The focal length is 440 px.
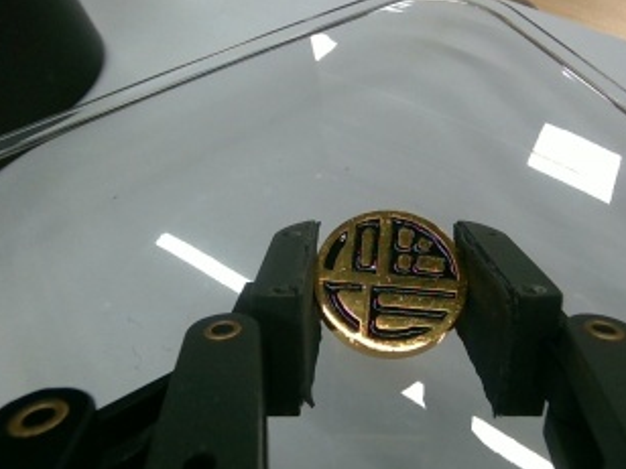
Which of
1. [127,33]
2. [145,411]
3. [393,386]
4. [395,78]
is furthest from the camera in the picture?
[127,33]

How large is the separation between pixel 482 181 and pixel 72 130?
18.9 cm

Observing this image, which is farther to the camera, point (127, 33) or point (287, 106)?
point (127, 33)

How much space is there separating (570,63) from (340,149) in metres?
0.123

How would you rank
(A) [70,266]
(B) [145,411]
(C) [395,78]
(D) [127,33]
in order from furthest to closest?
(D) [127,33] > (C) [395,78] > (A) [70,266] > (B) [145,411]

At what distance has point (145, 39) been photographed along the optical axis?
24.1 cm

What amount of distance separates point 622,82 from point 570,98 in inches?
1.15

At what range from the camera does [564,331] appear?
0.227 ft

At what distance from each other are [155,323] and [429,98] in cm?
15.2

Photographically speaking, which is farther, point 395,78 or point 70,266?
point 395,78

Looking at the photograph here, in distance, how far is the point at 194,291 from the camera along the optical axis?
0.171 metres

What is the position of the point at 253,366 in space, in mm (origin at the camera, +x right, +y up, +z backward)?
(-8, -19, -63)

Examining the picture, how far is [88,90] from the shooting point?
0.227 metres

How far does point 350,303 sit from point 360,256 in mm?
10

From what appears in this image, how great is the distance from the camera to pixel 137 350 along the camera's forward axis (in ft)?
0.536

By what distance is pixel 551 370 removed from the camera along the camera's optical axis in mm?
70

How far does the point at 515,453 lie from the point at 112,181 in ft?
0.618

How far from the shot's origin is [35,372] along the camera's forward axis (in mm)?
164

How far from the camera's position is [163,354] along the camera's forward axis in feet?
0.530

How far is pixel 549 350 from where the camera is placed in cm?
7.0

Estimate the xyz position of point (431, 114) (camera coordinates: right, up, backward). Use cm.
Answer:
(5.5, 5.5, -19.8)

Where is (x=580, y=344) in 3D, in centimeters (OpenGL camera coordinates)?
(4.1, -1.7, -6.4)

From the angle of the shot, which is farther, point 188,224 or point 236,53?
point 236,53
